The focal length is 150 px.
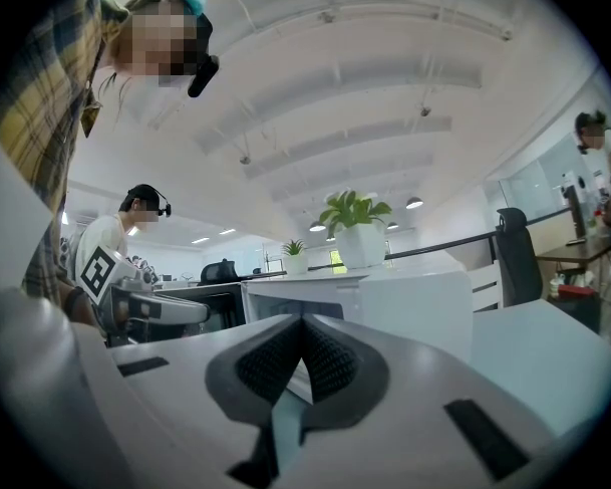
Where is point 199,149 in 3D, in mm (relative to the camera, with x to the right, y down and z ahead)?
(-2211, -1968, 2424)

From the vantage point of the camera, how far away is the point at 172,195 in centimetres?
206.6

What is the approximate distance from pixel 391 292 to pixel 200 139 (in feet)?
11.98

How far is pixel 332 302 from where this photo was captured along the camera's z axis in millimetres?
178

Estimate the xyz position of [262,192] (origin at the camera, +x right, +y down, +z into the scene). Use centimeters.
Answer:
(-134.6, -162.6, 445.8)

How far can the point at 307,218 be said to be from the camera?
6056 mm

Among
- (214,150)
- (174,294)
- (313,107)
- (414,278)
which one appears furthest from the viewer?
(214,150)

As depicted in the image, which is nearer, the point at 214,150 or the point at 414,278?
the point at 414,278

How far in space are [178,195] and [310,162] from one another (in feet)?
10.14

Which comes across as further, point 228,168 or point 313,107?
point 228,168

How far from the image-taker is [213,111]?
177.0cm

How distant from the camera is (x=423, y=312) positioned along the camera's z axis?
0.291 feet

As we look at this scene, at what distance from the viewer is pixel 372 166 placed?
3.76m

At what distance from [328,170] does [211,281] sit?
13.008 feet

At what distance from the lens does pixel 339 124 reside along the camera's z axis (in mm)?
2562

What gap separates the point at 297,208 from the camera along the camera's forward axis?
5514 mm

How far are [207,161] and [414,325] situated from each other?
384.7 centimetres

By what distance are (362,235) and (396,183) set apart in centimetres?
539.1

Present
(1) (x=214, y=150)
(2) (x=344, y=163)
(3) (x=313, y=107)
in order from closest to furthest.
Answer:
1. (3) (x=313, y=107)
2. (1) (x=214, y=150)
3. (2) (x=344, y=163)

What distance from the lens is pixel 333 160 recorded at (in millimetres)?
3588

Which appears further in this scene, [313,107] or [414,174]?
[414,174]

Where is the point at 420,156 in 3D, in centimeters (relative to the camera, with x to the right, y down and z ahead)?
(320.9, -243.4, 321.1)

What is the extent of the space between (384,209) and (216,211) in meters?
3.59
